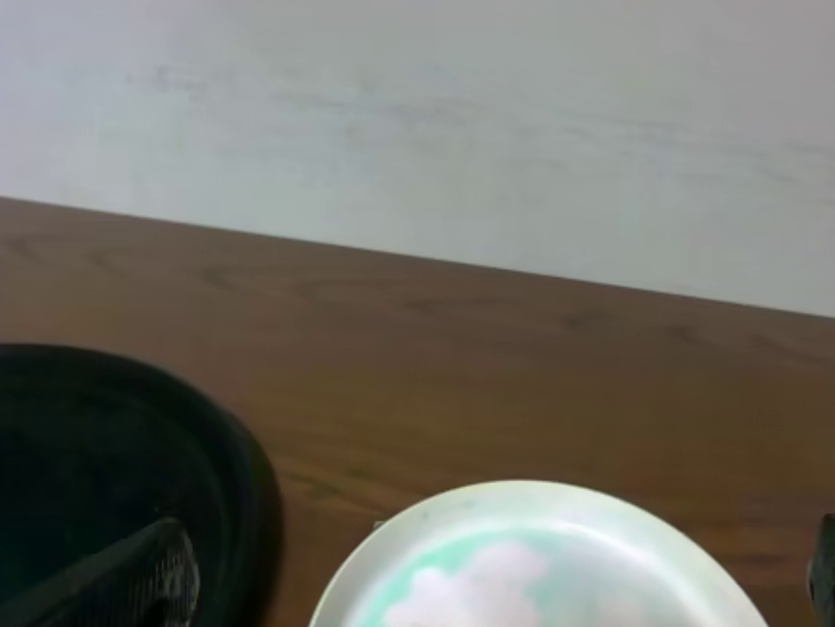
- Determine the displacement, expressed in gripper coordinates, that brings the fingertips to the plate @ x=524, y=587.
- 1.5 centimeters right, 15.3 centimeters down and 14.5 centimeters forward
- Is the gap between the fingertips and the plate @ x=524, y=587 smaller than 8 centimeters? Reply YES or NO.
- NO
